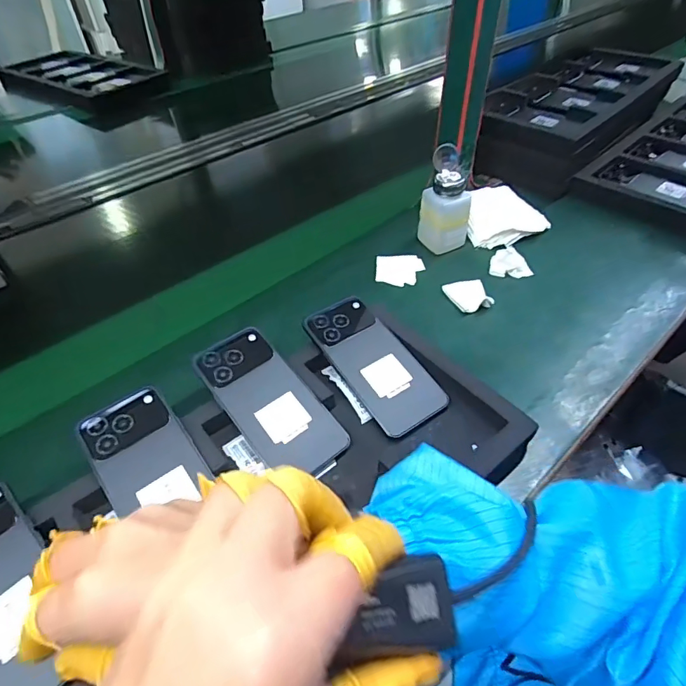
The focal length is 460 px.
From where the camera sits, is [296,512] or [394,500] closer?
[296,512]

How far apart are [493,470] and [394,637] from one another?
0.27 m

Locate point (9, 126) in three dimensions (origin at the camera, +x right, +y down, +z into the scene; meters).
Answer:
(-0.792, -0.515, 1.099)

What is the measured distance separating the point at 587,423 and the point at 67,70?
1.40 meters

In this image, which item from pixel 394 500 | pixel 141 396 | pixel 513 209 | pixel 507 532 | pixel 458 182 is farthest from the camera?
pixel 513 209

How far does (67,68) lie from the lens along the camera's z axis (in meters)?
1.17

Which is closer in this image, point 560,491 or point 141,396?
point 560,491

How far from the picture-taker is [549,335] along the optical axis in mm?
532

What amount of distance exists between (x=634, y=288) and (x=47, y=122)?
2.57m

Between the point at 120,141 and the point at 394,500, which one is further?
the point at 120,141

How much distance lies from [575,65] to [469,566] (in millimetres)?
1051

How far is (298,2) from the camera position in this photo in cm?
200.3

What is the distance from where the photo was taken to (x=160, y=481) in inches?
15.16

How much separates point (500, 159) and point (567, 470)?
0.52 meters

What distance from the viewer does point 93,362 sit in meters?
0.58

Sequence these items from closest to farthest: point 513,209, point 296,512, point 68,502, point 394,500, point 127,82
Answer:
point 296,512
point 394,500
point 68,502
point 513,209
point 127,82

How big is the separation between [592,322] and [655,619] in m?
0.38

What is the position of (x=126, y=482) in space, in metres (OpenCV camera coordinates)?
(-0.179, 0.115, 0.382)

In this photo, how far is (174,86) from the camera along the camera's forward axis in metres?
1.18

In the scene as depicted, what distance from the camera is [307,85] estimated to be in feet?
7.30

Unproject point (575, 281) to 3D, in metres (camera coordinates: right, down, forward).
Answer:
(0.296, -0.078, 0.579)

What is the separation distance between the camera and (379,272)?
0.61 metres

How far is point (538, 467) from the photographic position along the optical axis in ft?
1.38
